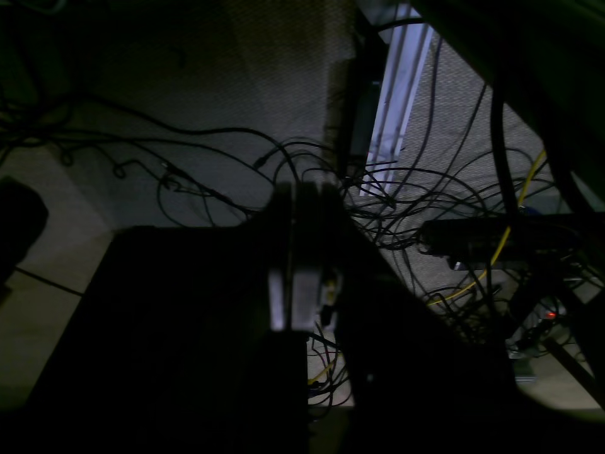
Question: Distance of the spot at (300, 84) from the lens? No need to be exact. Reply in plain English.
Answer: Estimated at 0.62 m.

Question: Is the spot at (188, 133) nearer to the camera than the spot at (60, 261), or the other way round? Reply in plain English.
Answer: Closer: the spot at (188, 133)

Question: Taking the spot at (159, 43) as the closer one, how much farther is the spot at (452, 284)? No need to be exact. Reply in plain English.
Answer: 0.39 m more distance.

